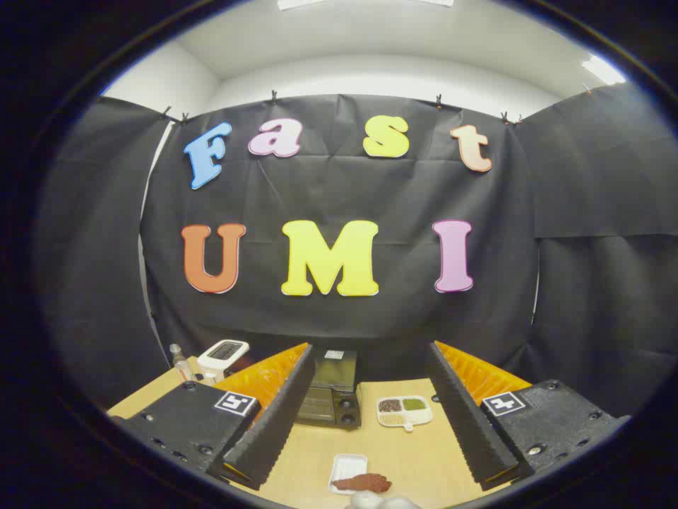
What is the depth value of the spot at (319,401)? Measure in m. Tell me briefly.
Looks like 0.407 m.
What is the depth value of the small black toaster oven @ (332,392)? Measure in m. Tell me briefly.
Looks like 0.409 m.
What is the depth value of the spot at (489,332)? Measure in m. Tell me briefly.
Looks like 0.704 m.
What is the depth value of the spot at (416,172)? Measure in m. Tell me briefly.
Looks like 0.800 m.
